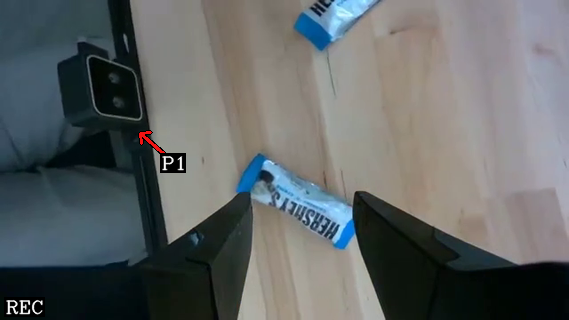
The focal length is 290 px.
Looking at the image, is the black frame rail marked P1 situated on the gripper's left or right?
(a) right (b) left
(b)

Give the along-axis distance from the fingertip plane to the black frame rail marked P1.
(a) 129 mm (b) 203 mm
(a)

